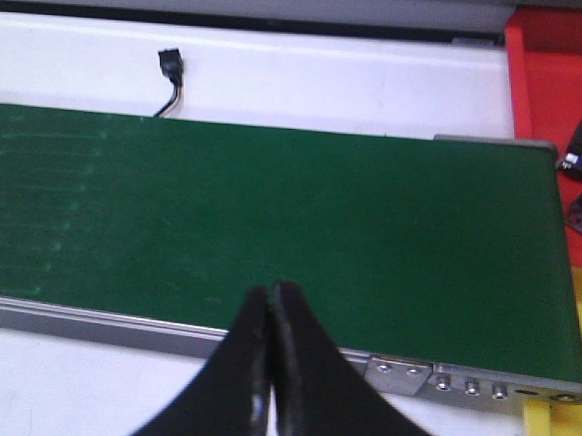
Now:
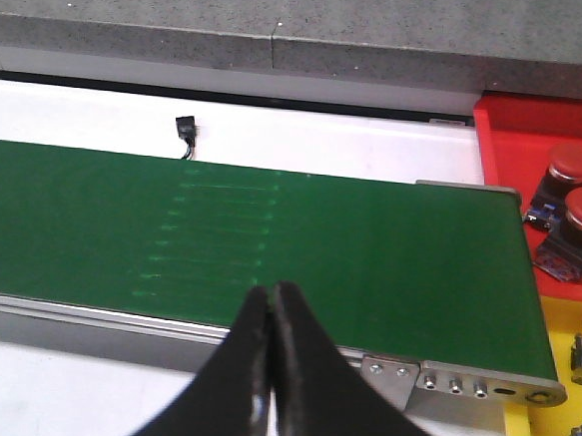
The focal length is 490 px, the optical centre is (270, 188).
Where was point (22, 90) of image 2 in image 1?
out of view
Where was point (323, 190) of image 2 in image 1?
[326, 151]
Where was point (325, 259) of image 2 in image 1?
[328, 241]
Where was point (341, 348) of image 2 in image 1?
[346, 350]
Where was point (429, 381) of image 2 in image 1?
[443, 383]
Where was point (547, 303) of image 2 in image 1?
[578, 272]
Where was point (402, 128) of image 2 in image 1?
[420, 51]
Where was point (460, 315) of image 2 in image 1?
[481, 307]
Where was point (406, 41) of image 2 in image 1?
out of view
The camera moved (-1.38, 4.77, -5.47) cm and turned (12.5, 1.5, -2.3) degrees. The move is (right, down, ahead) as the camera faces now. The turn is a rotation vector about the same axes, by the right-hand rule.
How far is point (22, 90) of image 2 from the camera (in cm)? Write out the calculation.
Match in image 1: out of view, so can't triangulate
Depth ≈ 61.9 cm
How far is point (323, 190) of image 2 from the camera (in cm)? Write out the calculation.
Match in image 1: (326, 151)
Lens distortion: small
With the camera's turn undone = (326, 151) rotated by (-12.5, -1.5, 2.3) degrees = (313, 260)
Disparity in y = 260 − 190 = 70 px
Pixels from centre = 260 − 188 = 72 px
Depth = (focal length × move down − pixels from centre × move ahead) ÷ disparity = (490 × 4.77 − 72 × (-5.47)) ÷ 70 = (2337.3 − (-393.84)) ÷ 70 = 2731.14 ÷ 70 = 39.0 cm
